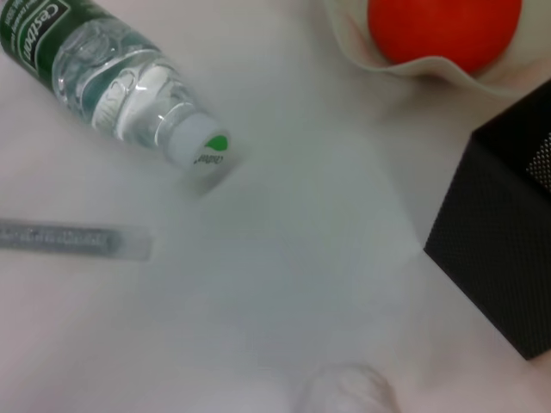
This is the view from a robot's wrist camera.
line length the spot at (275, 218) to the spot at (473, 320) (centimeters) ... 11.3
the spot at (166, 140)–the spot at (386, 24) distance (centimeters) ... 13.8
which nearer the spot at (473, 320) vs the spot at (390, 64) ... spot at (473, 320)
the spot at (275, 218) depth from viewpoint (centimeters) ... 28.8
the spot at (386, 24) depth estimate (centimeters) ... 29.2
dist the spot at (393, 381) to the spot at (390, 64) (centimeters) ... 18.3
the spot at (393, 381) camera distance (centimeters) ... 24.6
